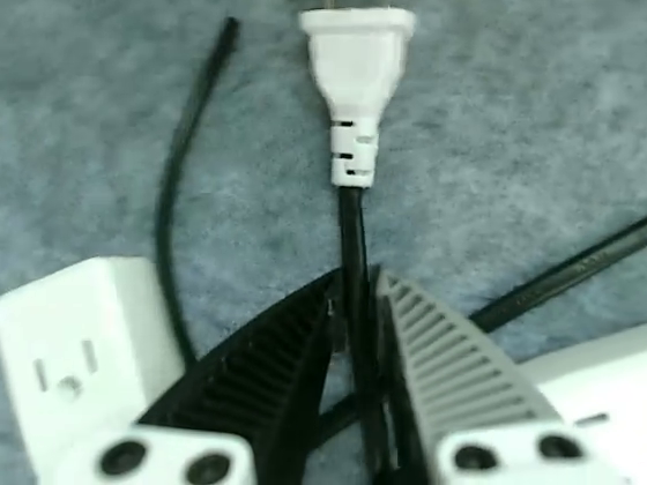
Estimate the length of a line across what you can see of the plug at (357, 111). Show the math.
True size: about 4.7 cm
Edge pixels: (357, 8), (357, 186)
Size in the image = 186 - 8 = 178 px
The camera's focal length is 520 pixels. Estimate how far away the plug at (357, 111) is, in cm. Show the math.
Depth = focal length * true size / size in the image = 520 * 4.7 / 178 = 13.7 cm
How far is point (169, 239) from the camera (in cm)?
16.7
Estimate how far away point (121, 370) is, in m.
0.13
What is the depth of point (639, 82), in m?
0.14
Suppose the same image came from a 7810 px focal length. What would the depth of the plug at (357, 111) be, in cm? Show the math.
Depth = focal length * true size / size in the image = 7810 * 4.7 / 178 = 206.2 cm
